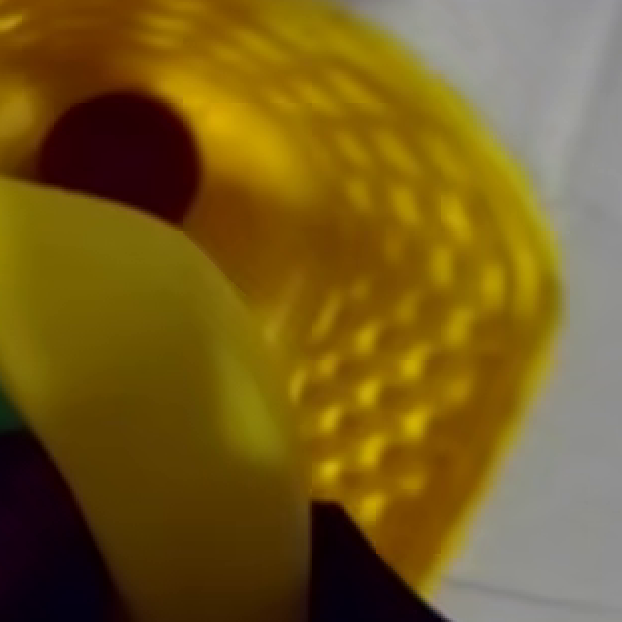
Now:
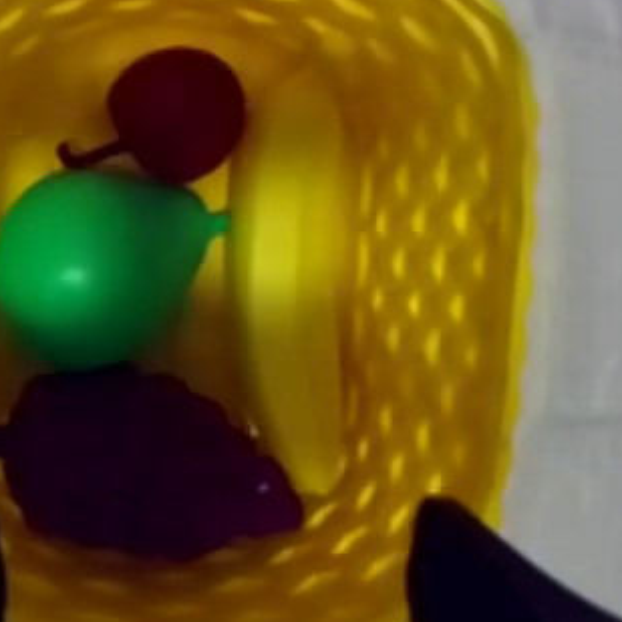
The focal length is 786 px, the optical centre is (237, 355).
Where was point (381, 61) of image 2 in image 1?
[407, 217]
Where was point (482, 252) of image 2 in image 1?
[425, 473]
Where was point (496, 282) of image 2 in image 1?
[427, 512]
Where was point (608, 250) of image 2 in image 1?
[533, 433]
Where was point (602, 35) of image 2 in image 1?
out of view
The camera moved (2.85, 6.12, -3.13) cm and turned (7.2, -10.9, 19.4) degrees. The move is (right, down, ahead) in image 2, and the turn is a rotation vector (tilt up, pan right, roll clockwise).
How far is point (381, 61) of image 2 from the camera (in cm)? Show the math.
Match in image 1: (407, 217)
Lens distortion: too large to triangulate
Estimated depth ≈ 23.5 cm
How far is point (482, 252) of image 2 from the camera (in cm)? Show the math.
Match in image 1: (425, 473)
Lens distortion: too large to triangulate
Estimated depth ≈ 22.0 cm
